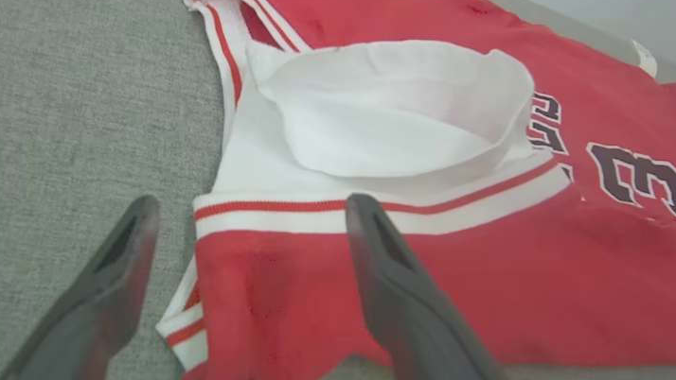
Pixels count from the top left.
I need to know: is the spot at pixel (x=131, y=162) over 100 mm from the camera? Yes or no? Yes
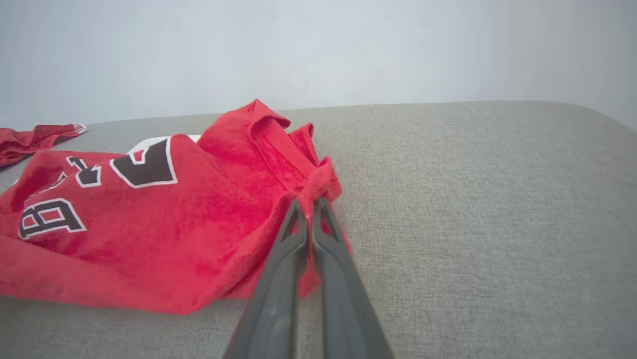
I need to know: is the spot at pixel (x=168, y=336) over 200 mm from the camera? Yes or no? No
